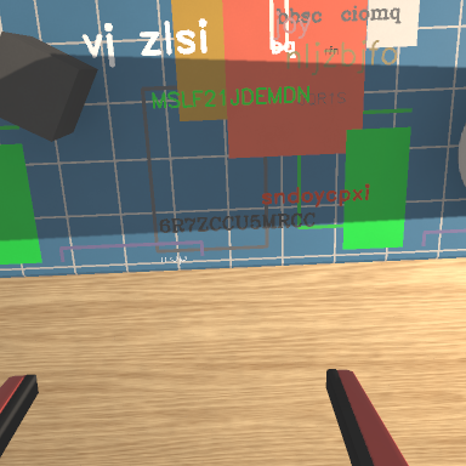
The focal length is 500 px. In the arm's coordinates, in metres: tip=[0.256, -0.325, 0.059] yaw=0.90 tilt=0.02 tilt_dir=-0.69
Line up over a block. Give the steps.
Block: at (37, 86)
Where the gripper would land: (204, 212)
Gap right in the image ≈ -0.061 m
Gap up in the image ≈ 0.059 m
Image right, in the arm's axes = (cos(yaw), sin(yaw)) = (cos(0.90), sin(0.90)) = (0.622, 0.783)
Image up, in the arm's axes = (-sin(yaw), cos(yaw)) = (-0.783, 0.622)
Move = gap right * image right + gap up * image up = -0.061 * (0.622, 0.783) + 0.059 * (-0.783, 0.622) = (-0.084, -0.011) m
Target = tip + move = (0.256, -0.325) + (-0.084, -0.011) = (0.172, -0.336) m
Length of the move = sqrt((-0.084)^2 + (-0.011)^2) = 0.085 m
Lined up before moving (within 0.02 m)? 0.085 >= 0.02, so no
